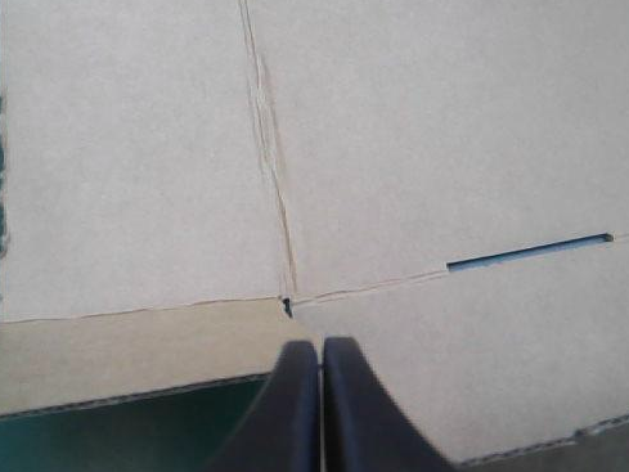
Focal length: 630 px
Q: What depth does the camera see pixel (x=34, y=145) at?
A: 25.8 cm.
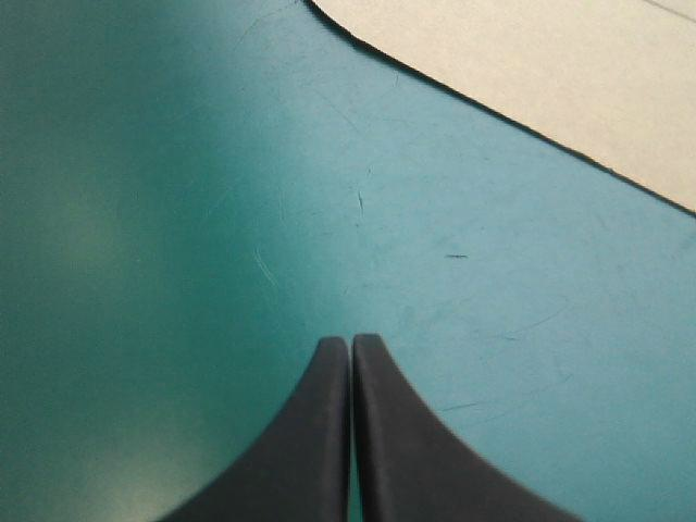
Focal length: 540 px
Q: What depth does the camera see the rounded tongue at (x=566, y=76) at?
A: 25.3 cm.
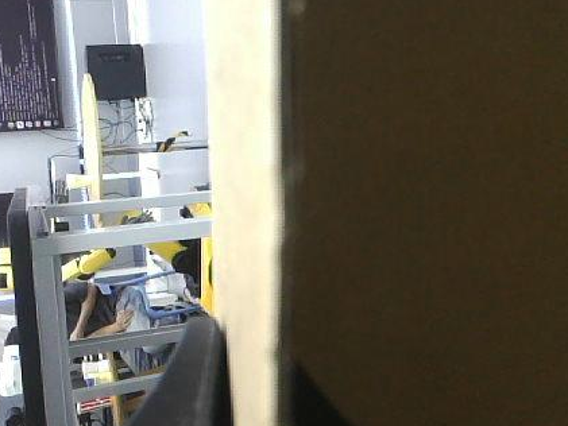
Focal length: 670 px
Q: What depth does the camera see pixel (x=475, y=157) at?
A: 8.3 cm.
